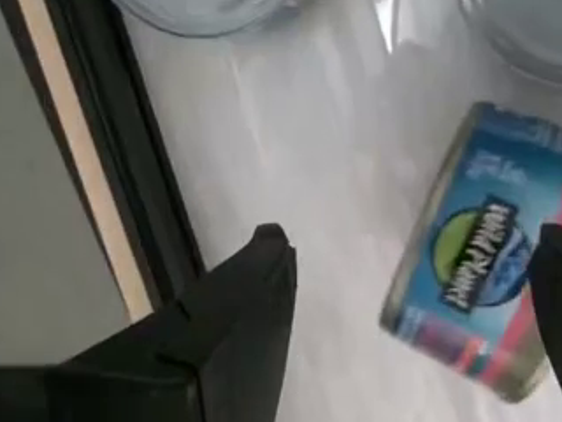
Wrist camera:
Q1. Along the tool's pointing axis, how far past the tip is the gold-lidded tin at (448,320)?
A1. approximately 3.2 centimetres

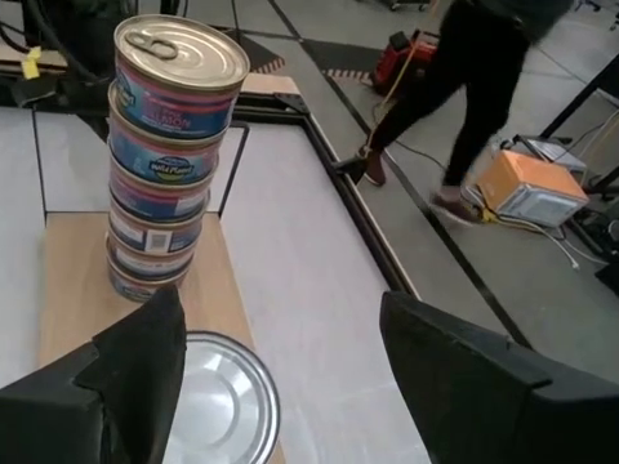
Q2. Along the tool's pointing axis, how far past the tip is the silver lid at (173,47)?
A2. approximately 20.4 centimetres

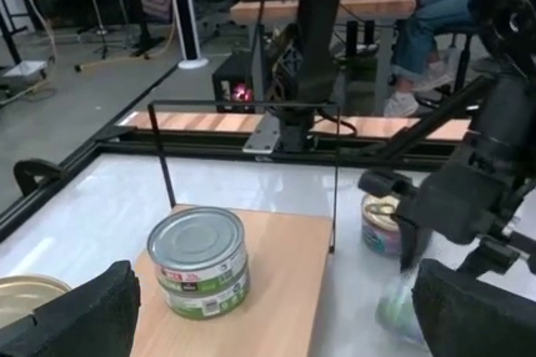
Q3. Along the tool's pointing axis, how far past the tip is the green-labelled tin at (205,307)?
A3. approximately 21.2 centimetres

